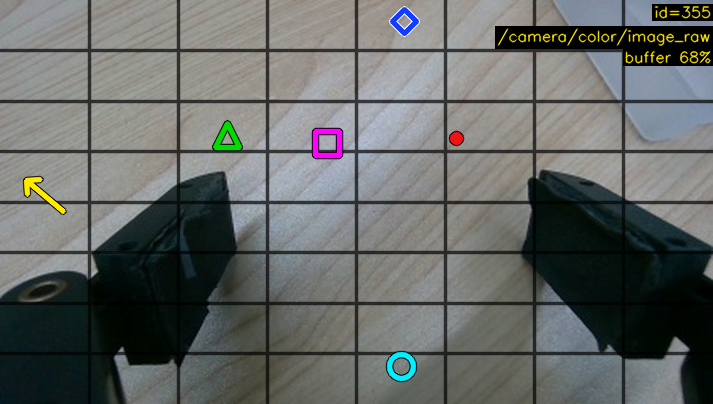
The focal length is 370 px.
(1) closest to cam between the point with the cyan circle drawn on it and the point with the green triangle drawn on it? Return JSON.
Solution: {"result": "point with the cyan circle drawn on it"}
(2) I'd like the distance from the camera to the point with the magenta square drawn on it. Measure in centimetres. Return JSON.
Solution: {"result_cm": 11.2}
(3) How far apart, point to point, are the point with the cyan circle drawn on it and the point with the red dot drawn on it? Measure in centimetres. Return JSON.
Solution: {"result_cm": 6.8}
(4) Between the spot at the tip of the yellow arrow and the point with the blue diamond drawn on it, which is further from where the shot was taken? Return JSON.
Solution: {"result": "point with the blue diamond drawn on it"}
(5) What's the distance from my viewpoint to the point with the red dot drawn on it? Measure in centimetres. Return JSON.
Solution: {"result_cm": 11.4}
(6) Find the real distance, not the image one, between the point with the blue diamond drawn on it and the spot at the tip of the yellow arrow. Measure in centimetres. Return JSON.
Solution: {"result_cm": 13.3}
